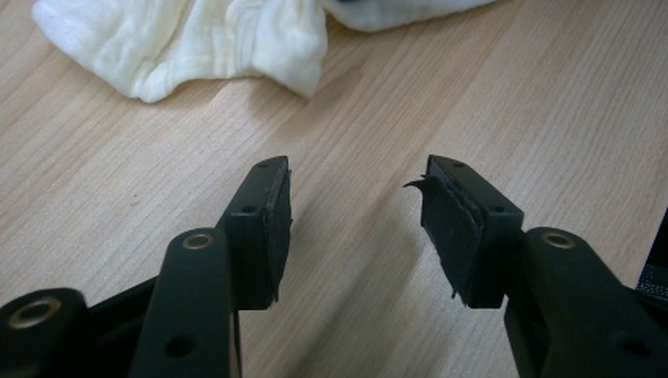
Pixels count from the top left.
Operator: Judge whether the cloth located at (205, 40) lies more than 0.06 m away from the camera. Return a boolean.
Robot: true
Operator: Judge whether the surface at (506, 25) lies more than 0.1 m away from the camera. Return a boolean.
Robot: true
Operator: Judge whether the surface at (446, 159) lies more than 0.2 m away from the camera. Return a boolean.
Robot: false
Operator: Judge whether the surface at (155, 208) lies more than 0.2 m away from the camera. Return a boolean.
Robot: false
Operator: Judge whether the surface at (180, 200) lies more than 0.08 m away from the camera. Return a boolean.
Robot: true
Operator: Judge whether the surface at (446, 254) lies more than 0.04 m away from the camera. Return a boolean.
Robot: true
